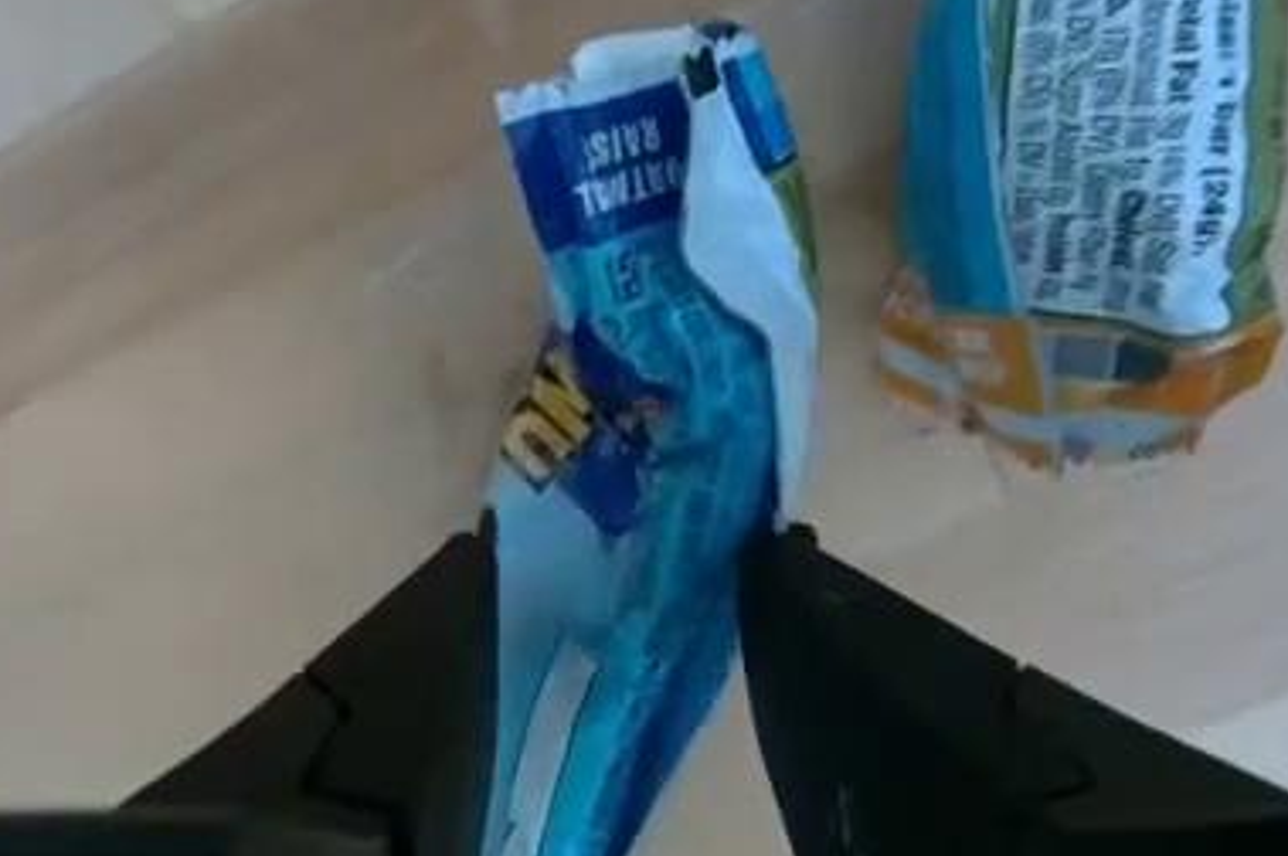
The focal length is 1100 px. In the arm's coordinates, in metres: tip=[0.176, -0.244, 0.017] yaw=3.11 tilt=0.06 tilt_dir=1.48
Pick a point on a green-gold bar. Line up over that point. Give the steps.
Green-gold bar: pixel (1102, 90)
Going straight down, the gripper lands at: (610, 563)
Gap right in the picture: about 0.043 m
Gap up in the picture: about 0.045 m
Picture right, in the arm's axes = (cos(yaw), sin(yaw)) = (cos(3.11), sin(3.11)) = (-1.000, 0.032)
Picture up, in the arm's axes = (-sin(yaw), cos(yaw)) = (-0.032, -1.000)
Move = gap right * picture right + gap up * picture up = 0.043 * (-1.000, 0.032) + 0.045 * (-0.032, -1.000) = (-0.044, -0.044) m
Goal = tip + move = (0.176, -0.244) + (-0.044, -0.044) = (0.132, -0.288) m
Distance to move = sqrt((-0.044)^2 + (-0.044)^2) = 0.062 m
Lined up before the move (within 0.02 m)? 0.062 >= 0.02, so no
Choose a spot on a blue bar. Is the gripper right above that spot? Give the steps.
Blue bar: pixel (644, 443)
Going straight down, the gripper lands at: (610, 563)
Gap right in the picture: about 0.003 m
Gap up in the picture: about 0.014 m
Picture right, in the arm's axes = (cos(yaw), sin(yaw)) = (cos(3.11), sin(3.11)) = (-1.000, 0.032)
Picture up, in the arm's axes = (-sin(yaw), cos(yaw)) = (-0.032, -1.000)
Move = gap right * picture right + gap up * picture up = 0.003 * (-1.000, 0.032) + 0.014 * (-0.032, -1.000) = (-0.003, -0.014) m
Goal = tip + move = (0.176, -0.244) + (-0.003, -0.014) = (0.173, -0.258) m
Distance to move = sqrt((-0.003)^2 + (-0.014)^2) = 0.014 m
Lined up (within 0.02 m)? 0.014 < 0.02, so yes
